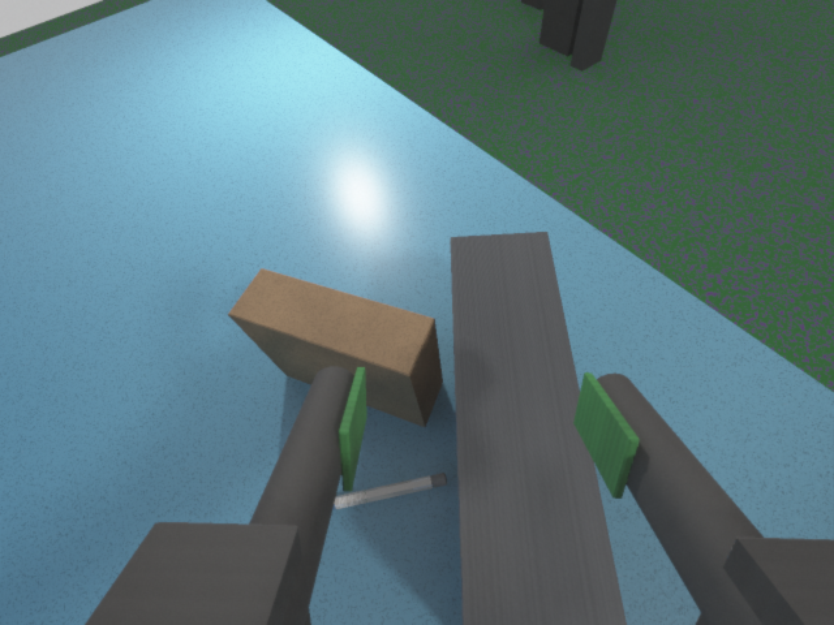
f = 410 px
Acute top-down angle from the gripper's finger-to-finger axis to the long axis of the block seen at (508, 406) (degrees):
90
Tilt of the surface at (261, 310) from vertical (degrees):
90
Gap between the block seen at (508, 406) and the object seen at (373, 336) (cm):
1.0
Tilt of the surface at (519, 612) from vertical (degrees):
90
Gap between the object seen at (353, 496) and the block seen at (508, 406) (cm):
0.8
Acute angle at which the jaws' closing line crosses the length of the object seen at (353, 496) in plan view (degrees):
12
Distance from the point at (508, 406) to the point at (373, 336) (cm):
8.4
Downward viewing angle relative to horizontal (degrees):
58
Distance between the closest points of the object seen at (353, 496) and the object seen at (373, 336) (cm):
3.3
